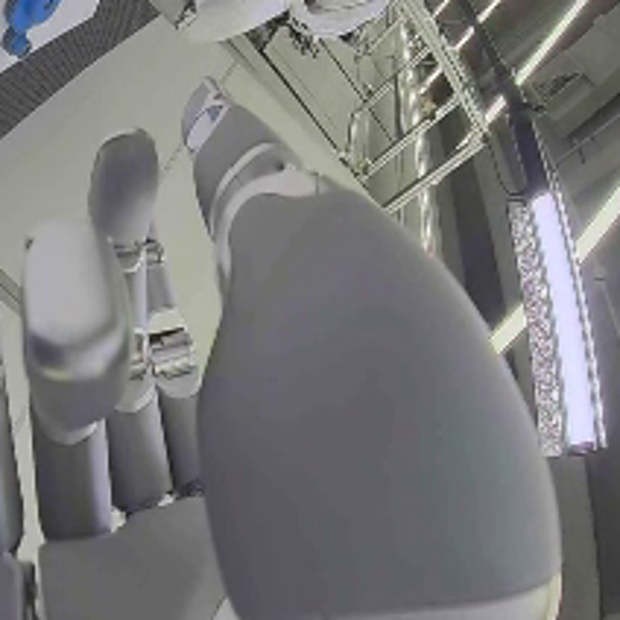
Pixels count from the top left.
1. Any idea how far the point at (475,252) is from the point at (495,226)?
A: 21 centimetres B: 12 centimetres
A
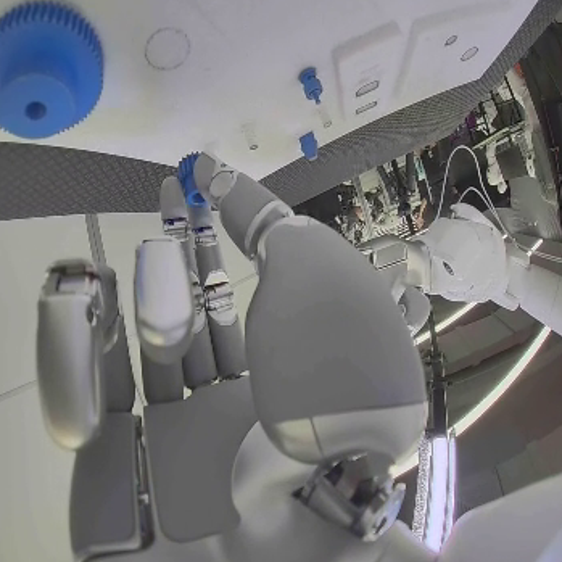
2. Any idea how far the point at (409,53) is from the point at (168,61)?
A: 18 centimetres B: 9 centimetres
A
